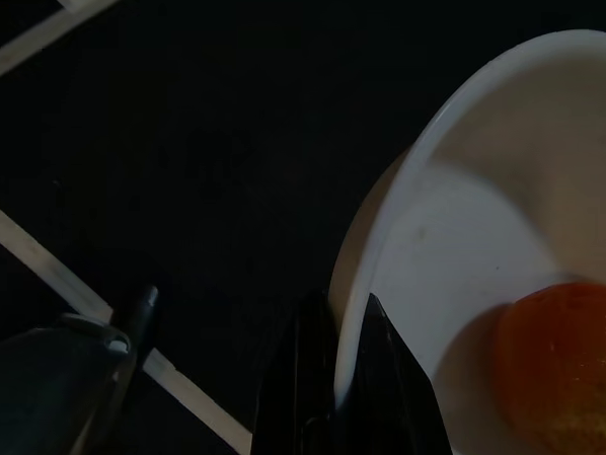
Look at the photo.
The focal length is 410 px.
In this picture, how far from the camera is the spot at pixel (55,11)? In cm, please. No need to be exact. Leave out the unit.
59

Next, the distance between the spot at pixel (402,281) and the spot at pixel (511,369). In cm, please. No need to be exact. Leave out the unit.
5

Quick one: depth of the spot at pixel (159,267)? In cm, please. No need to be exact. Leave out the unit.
62

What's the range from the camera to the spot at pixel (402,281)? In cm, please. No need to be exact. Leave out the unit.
12

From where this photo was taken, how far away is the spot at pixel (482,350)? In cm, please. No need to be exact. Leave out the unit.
14

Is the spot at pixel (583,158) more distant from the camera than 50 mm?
Yes

